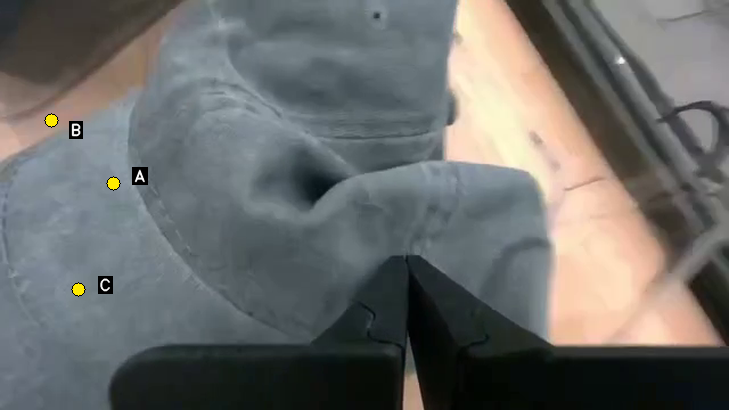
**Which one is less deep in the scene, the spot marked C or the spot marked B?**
the spot marked C

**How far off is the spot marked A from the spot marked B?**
approx. 8.5 cm

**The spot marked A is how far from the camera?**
approx. 11.1 cm

